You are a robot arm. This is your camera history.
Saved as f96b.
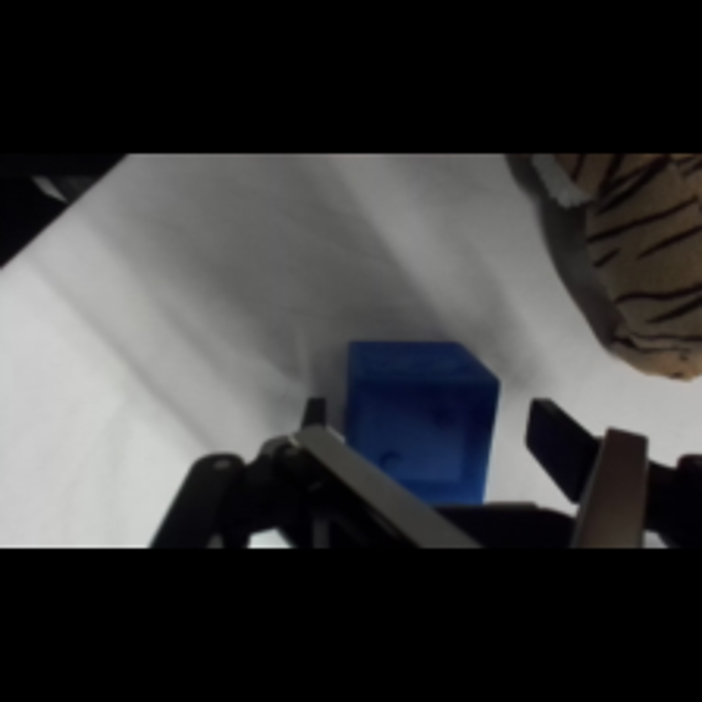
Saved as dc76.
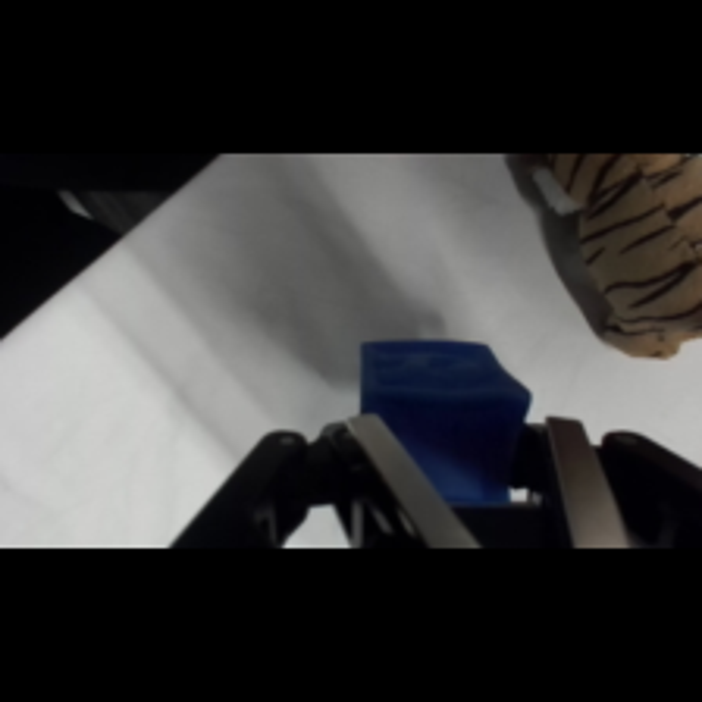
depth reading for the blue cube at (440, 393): 12.4 cm.
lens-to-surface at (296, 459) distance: 10.1 cm.
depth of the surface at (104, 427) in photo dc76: 22.9 cm.
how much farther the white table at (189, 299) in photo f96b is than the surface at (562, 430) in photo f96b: 5.2 cm.
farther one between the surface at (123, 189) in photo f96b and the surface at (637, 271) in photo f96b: The surface at (123, 189) in photo f96b.
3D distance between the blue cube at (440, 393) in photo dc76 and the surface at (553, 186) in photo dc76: 13.1 cm.
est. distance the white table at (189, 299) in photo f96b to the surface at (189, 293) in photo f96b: 0.3 cm.
